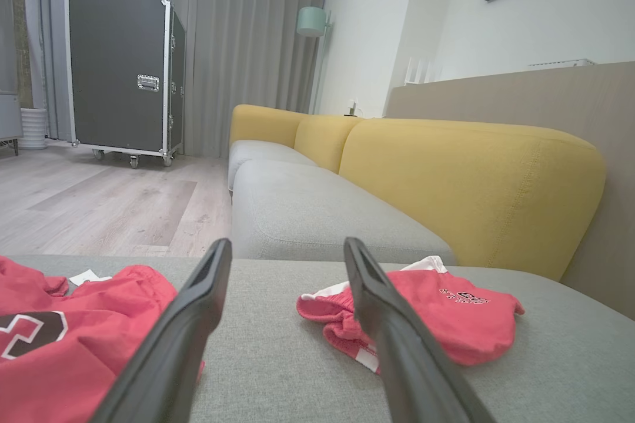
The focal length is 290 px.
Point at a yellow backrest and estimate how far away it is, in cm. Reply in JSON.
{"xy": [498, 184], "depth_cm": 71.4}
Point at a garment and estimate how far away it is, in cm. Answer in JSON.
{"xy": [464, 312], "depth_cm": 32.6}
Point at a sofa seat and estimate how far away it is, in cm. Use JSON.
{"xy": [302, 209], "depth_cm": 77.9}
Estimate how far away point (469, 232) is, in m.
0.776
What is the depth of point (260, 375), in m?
0.239
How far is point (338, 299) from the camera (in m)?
0.287
